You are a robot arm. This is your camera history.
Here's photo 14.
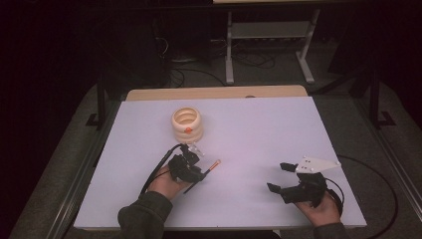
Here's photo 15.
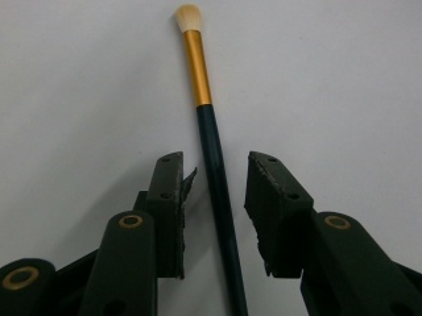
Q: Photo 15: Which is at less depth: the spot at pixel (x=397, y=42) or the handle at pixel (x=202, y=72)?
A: The handle at pixel (x=202, y=72)
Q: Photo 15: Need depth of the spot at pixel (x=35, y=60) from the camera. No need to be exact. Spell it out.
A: One hundred twenty-two millimetres
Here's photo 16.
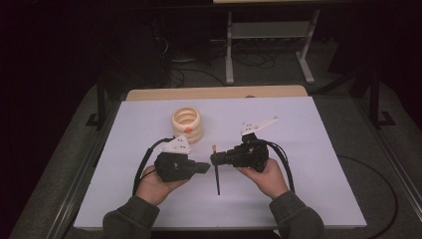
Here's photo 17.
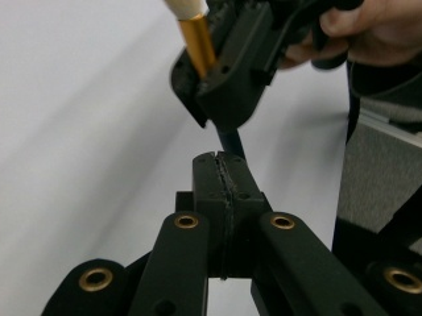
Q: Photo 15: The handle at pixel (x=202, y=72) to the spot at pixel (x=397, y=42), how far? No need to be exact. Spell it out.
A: One hundred three millimetres
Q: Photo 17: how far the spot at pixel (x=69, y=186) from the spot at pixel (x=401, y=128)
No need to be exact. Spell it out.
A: One thousand four hundred fifty-seven millimetres
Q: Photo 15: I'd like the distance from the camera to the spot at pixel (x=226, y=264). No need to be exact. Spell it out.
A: One hundred fifteen millimetres
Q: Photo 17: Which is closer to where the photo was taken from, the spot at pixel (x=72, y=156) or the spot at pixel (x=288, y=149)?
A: The spot at pixel (x=72, y=156)
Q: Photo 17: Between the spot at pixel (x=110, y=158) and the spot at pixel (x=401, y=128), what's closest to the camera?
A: The spot at pixel (x=110, y=158)
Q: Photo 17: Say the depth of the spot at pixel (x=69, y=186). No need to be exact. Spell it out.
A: Two hundred thirty-one millimetres
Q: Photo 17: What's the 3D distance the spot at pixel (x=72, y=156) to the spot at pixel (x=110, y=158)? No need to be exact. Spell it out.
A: Thirty-four millimetres
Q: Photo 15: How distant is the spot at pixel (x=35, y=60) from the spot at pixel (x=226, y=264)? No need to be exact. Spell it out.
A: One hundred twenty-one millimetres
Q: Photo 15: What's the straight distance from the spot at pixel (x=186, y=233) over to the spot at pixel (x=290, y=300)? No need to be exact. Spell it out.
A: Fifty-one millimetres
